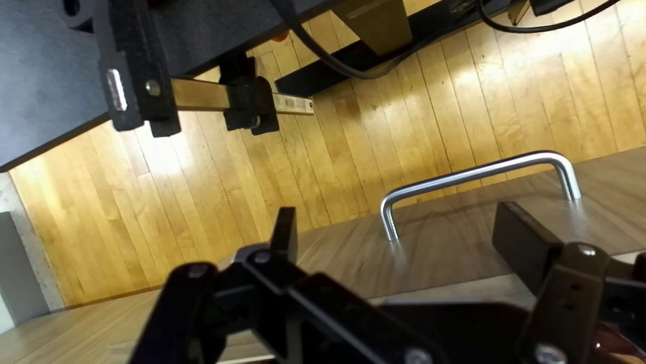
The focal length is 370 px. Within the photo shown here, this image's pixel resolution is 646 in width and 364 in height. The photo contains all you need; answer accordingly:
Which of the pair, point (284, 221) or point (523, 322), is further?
point (284, 221)

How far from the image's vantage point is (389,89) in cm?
91.1

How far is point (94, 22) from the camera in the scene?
0.507 ft

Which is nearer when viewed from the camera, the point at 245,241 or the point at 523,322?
the point at 523,322

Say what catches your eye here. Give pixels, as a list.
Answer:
- handle [474, 173]

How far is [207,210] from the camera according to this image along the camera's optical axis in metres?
1.10

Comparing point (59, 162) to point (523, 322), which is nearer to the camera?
point (523, 322)

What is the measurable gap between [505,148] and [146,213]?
103.4 cm

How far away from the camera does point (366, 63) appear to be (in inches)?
33.41

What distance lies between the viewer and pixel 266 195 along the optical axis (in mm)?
1043

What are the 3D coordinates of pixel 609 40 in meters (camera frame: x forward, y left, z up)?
(0.788, -0.604, 0.301)

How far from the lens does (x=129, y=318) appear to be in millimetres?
935

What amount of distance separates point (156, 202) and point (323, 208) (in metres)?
0.53

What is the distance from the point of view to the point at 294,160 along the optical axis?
39.48 inches

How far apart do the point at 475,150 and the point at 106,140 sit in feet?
3.49

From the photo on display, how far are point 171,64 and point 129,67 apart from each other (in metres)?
0.05

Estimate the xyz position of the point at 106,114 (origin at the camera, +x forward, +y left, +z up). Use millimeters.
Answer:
(219, 129, 40)

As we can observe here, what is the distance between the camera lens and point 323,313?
0.09 m
